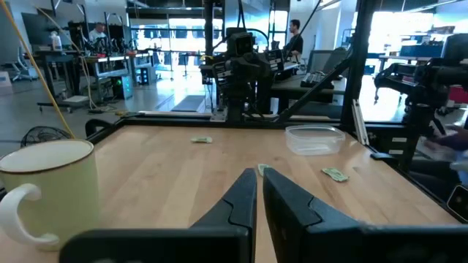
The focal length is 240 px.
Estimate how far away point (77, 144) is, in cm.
33.8
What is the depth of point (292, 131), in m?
0.68
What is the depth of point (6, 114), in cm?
407.2
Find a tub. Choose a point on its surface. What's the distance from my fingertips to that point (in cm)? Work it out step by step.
Where the fingertips would meet: at (257, 175), depth ≈ 11.0 cm
Tub: at (314, 139), depth ≈ 62.1 cm
Forward = object depth - fingertip depth = 62.1 - 11.0 = 51.1 cm
Right of the fingertips ≈ 19.7 cm
Down from the fingertips ≈ -0.6 cm
Straight-line distance = √(forward² + right² + down²) = √(51.1² + 19.7² + (-0.6)²) = 54.8 cm
